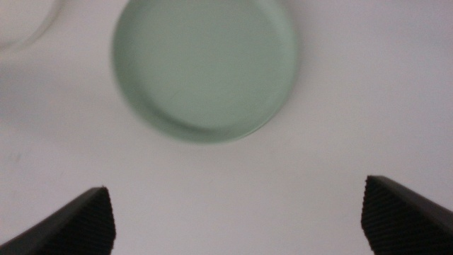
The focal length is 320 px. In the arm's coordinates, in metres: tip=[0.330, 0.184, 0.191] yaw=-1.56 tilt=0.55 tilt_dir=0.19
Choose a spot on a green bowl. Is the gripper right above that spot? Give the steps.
Green bowl: at (204, 67)
Going straight down, the gripper lands at: (255, 199)
Error right in the image ≈ -0.049 m
Error up in the image ≈ 0.132 m
Image right, in the arm's axes = (cos(yaw), sin(yaw)) = (cos(-1.56), sin(-1.56)) = (0.011, -1.000)
Image up, in the arm's axes = (-sin(yaw), cos(yaw)) = (1.000, 0.011)
Move = error right × image right + error up × image up = -0.049 × (0.011, -1.000) + 0.132 × (1.000, 0.011) = (0.131, 0.050) m
Target = tip + move = (0.330, 0.184) + (0.131, 0.050) = (0.461, 0.234) m
Distance to move = √(0.131² + 0.050²) = 0.140 m
Lined up (within 0.02 m)? 0.140 ≥ 0.02, so no
